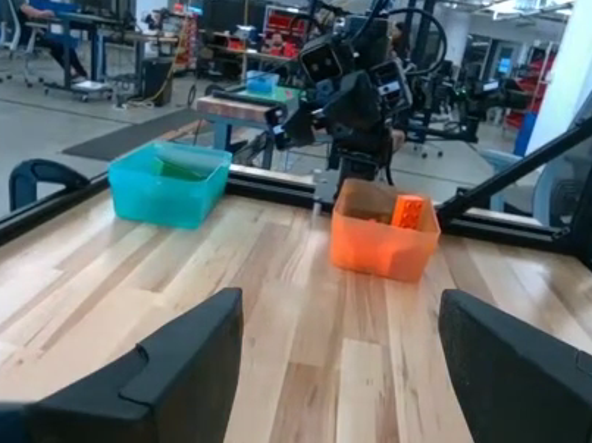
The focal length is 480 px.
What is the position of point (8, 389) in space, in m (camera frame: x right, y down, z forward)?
(-0.191, 0.112, 0.316)

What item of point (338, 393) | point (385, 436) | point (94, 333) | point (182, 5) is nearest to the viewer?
point (385, 436)

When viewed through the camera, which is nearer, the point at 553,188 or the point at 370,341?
the point at 370,341

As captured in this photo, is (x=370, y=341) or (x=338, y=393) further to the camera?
(x=370, y=341)

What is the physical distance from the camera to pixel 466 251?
0.689 metres

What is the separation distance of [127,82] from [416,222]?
5527 millimetres

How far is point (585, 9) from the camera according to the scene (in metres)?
3.608

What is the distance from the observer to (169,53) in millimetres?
5097

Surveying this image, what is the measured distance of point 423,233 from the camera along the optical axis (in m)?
0.534

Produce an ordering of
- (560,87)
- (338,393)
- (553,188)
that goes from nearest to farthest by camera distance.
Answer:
(338,393) < (553,188) < (560,87)

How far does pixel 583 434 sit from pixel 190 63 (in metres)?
5.336

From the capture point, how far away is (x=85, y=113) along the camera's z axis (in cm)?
515.3

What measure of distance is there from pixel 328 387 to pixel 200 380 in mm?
312

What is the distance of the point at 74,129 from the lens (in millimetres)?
4594

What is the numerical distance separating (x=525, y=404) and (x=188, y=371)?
5.2 centimetres

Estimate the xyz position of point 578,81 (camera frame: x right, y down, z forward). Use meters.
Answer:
(2.223, -1.105, 3.688)

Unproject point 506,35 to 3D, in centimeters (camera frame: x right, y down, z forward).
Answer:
(181.6, -160.4, 407.3)

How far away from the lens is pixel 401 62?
0.590 m

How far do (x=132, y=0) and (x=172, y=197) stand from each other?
494.7cm

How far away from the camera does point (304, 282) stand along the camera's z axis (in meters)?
0.524

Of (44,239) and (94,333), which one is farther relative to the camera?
(44,239)

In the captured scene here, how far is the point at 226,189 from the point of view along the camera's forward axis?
778 millimetres

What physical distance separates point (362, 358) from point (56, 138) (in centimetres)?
443.7
